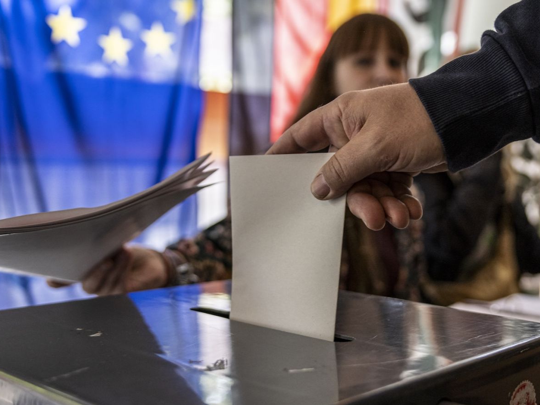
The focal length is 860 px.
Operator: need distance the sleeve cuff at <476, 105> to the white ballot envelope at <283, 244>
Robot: 191 mm.
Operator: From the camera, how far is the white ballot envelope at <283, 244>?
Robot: 675 mm.
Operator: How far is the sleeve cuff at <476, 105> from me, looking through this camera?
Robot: 695 mm.
